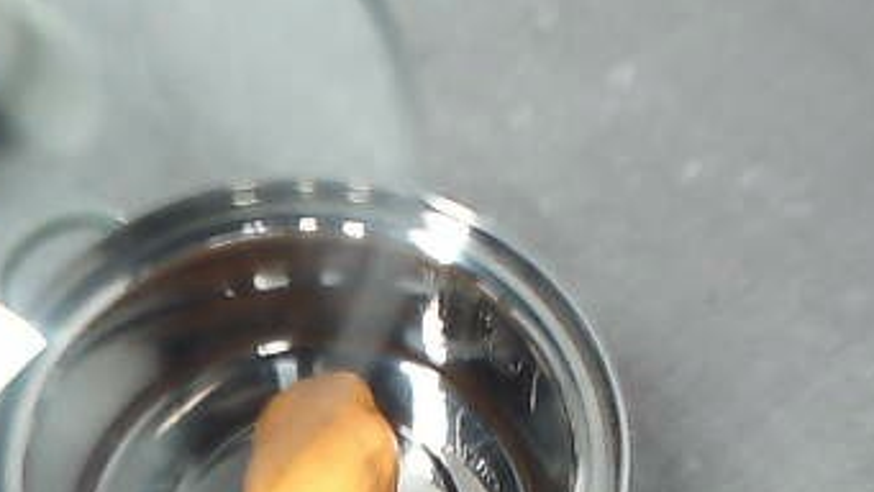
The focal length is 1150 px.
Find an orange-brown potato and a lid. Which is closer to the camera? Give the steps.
Orange-brown potato: at (324, 483), depth ≈ 44.0 cm
Lid: at (170, 39), depth ≈ 70.8 cm
Comparison: 44.0 < 70.8
Closer: orange-brown potato
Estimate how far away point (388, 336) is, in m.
0.500
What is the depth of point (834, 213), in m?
0.647
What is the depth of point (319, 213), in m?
0.467
